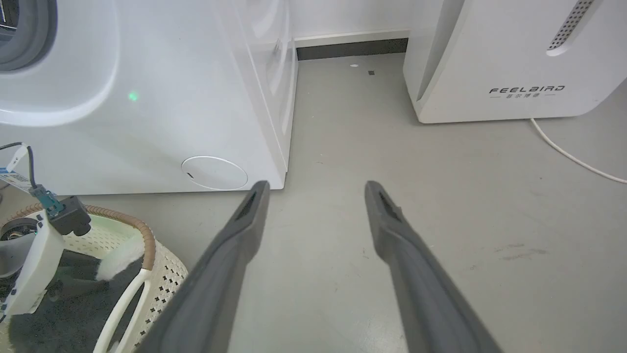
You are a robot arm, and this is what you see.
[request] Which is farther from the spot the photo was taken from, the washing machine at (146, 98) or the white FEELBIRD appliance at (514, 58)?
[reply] white FEELBIRD appliance
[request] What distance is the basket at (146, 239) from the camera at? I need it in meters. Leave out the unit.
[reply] 0.299
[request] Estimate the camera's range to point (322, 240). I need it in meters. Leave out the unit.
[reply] 0.436
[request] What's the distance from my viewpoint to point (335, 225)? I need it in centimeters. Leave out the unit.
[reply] 45.1
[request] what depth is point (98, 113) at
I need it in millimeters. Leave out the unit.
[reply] 314
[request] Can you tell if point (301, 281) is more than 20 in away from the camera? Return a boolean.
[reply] false
